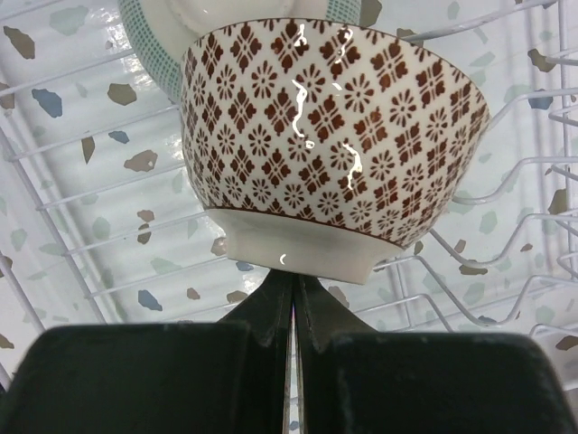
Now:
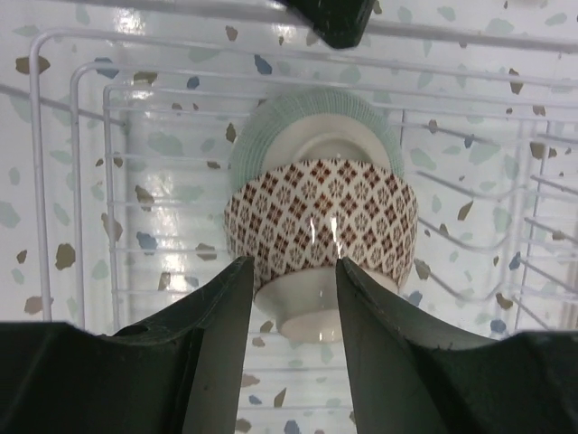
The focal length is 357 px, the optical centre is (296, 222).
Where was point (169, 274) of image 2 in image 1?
[89, 134]
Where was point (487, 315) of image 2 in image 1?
[520, 86]
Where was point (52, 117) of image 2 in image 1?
out of view
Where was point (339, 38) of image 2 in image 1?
moved
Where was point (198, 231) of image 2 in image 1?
[101, 67]
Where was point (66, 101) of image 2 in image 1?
out of view
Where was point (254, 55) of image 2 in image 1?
out of view
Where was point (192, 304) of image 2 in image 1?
on the gripper
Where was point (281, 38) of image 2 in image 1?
out of view
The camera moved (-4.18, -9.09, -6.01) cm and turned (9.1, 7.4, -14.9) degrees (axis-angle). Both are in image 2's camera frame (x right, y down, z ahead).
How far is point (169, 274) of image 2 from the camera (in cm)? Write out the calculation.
Match in image 1: (89, 134)
Lens distortion: small
With the camera's turn undone = (89, 134) rotated by (-9.1, -7.4, 14.9) degrees = (57, 129)
Parallax in y = 129 - 274 = -145 px
Pixels from centre = 129 - 222 = -93 px
Depth = (focal length * move down - pixels from centre * move ahead) / parallax = (357 * (-9.09) - (-93) * (-6.01)) / (-145) = (-3245.13 - 558.93) / (-145) = -3804.06 / (-145) = 26.2 cm
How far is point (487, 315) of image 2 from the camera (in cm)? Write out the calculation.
Match in image 1: (520, 86)
Lens distortion: small
With the camera's turn undone = (520, 86) rotated by (-9.1, -7.4, 14.9) degrees = (472, 204)
Parallax in y = 204 - 315 = -111 px
Pixels from centre = 204 - 222 = -18 px
Depth = (focal length * move down - pixels from centre * move ahead) / parallax = (357 * (-9.09) - (-18) * (-6.01)) / (-111) = (-3245.13 - 108.18) / (-111) = -3353.31 / (-111) = 30.2 cm
